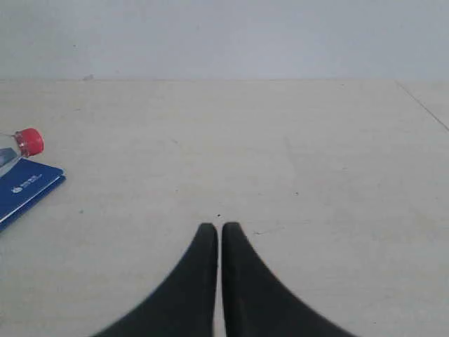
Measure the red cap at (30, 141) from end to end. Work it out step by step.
Physical span ≈ 3.2 cm
Opposite edges: (24, 129), (36, 154)
Span in pixels = √((36 − 24)² + (154 − 129)²) = 28 px
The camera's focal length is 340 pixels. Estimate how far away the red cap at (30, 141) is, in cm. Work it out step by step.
Depth = focal length × physical span ÷ span in pixels = 340 × 3.2 ÷ 28 = 38.9 cm
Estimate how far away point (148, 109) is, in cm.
56.7
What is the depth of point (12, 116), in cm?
53.7
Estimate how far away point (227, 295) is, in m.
0.098
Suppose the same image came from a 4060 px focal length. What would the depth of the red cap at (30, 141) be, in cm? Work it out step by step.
Depth = focal length × physical span ÷ span in pixels = 4060 × 3.2 ÷ 28 = 464.0 cm
